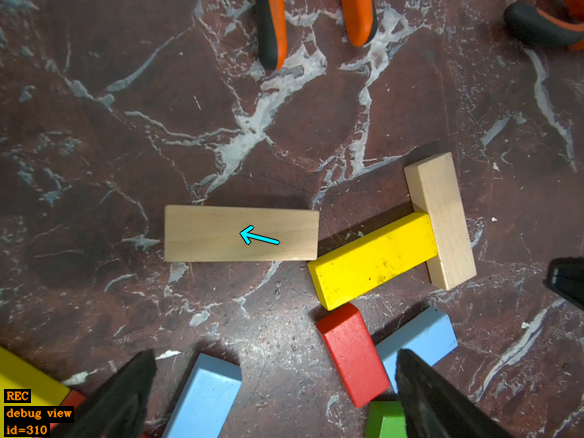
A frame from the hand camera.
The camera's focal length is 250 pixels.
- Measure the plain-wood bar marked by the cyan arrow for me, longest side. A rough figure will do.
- about 9 cm
